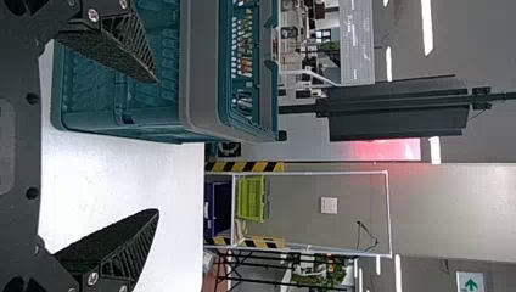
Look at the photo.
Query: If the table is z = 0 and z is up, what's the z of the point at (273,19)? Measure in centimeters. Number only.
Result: 22.8
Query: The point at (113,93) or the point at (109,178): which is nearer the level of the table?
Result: point at (109,178)
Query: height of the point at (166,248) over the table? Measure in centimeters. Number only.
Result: 0.0
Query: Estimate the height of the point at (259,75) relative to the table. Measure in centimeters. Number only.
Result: 19.8
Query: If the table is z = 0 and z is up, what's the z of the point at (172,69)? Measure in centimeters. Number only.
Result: 16.8
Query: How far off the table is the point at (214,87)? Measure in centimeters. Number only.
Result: 22.6
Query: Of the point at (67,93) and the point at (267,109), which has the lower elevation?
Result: point at (67,93)
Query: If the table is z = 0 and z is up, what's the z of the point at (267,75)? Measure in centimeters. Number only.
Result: 21.6
